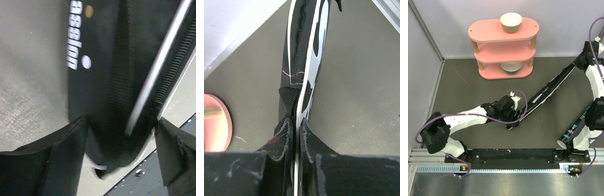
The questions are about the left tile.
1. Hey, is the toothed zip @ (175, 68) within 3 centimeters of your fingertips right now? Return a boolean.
False
